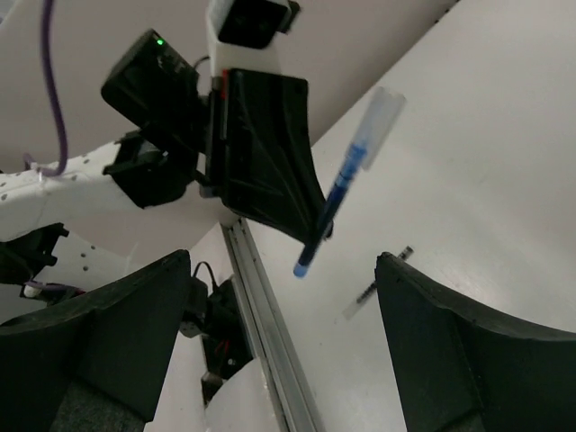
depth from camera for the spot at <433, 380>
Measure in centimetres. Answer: About 8.7 cm
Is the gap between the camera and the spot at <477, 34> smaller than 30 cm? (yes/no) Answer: No
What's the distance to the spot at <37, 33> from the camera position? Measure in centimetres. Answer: About 58.1 cm
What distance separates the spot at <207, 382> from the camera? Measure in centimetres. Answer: About 65.0 cm
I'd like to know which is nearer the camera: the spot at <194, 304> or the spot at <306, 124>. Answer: The spot at <306, 124>
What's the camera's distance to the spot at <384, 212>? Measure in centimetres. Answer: About 57.6 cm
